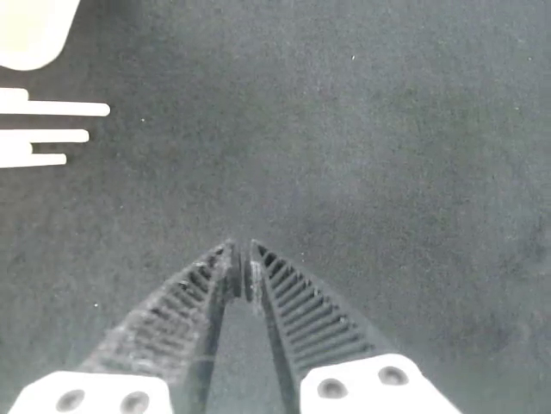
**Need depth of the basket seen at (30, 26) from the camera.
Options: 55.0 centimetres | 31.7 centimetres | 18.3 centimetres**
18.3 centimetres

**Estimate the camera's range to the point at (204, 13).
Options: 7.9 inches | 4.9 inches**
7.9 inches

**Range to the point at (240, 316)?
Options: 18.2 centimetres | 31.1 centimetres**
18.2 centimetres

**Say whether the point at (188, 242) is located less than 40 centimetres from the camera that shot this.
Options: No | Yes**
Yes

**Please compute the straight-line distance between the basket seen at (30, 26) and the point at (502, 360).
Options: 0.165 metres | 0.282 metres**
0.282 metres

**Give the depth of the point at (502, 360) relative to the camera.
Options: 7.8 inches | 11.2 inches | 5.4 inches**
7.8 inches

